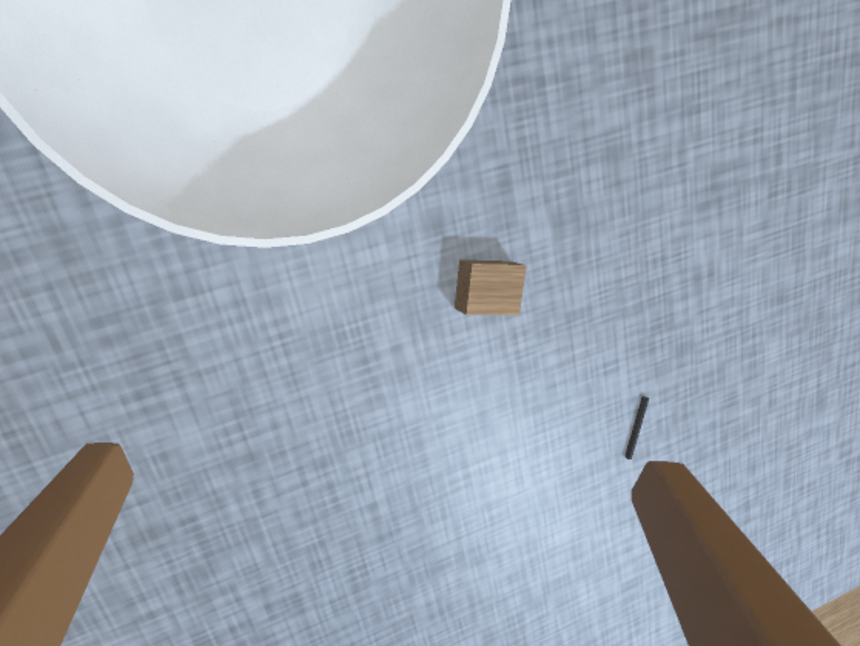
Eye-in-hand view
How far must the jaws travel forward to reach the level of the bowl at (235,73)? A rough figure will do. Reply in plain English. 15 cm more.
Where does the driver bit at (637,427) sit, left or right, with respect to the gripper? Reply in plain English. right
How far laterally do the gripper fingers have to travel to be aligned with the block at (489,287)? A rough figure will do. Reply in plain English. My estimate is 5 cm to the right.
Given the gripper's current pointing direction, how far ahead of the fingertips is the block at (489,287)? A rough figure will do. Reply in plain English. About 14 cm, forward only.
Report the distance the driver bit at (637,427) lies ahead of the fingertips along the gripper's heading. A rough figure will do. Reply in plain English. 14 cm along the approach axis.
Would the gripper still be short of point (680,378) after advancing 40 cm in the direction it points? Nope.
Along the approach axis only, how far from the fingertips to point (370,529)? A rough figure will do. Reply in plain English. Something like 8 cm.
